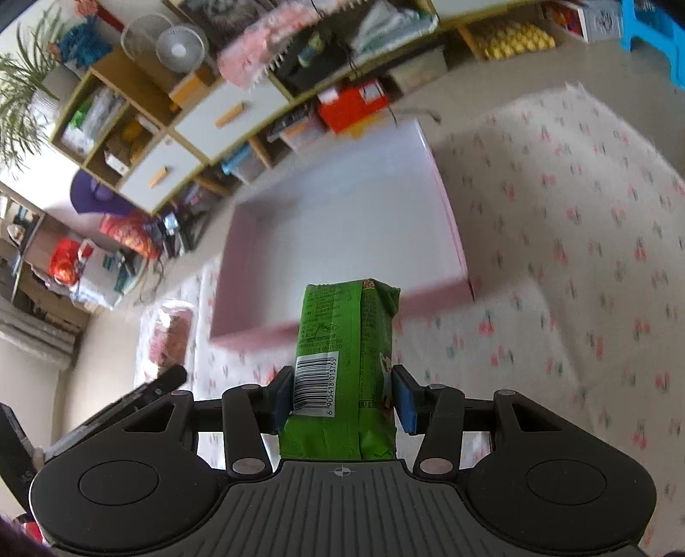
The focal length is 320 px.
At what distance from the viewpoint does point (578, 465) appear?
0.05m

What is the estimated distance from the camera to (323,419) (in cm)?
10.7

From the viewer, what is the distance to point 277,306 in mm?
345

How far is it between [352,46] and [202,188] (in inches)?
31.31

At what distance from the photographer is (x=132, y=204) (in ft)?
3.77

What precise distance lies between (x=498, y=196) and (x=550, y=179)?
0.06m

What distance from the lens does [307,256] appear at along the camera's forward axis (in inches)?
13.90

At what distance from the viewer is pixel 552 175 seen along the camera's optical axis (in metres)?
0.24

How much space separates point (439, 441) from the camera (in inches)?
2.57

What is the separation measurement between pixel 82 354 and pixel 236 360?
90.48 inches

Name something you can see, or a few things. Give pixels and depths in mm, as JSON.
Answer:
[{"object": "green snack pack", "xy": [346, 355], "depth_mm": 118}]

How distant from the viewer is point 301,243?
0.37m

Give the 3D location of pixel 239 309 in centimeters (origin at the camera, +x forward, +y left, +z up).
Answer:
(36.2, 12.2, -1.7)

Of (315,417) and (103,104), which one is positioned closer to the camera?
(315,417)

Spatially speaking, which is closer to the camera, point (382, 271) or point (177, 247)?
point (382, 271)

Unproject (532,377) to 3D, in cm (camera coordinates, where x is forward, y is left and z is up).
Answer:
(19.4, -13.4, -5.8)

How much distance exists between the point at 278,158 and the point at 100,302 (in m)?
1.38

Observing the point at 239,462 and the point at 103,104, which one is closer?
the point at 239,462
